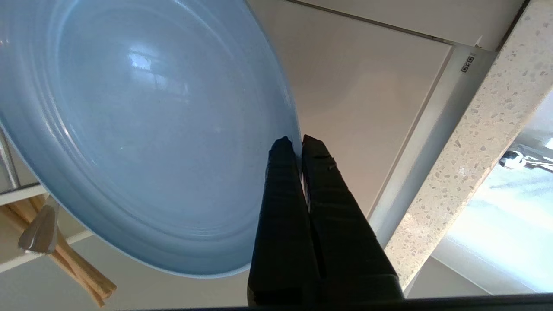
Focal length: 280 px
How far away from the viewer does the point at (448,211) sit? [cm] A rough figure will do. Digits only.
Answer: 23
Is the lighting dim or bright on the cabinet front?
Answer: Dim
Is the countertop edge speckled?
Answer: Yes, the countertop edge has a speckled pattern.
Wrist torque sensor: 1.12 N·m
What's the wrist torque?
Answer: 1.12 N·m
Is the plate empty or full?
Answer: The plate is empty.
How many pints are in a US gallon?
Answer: 8 pints
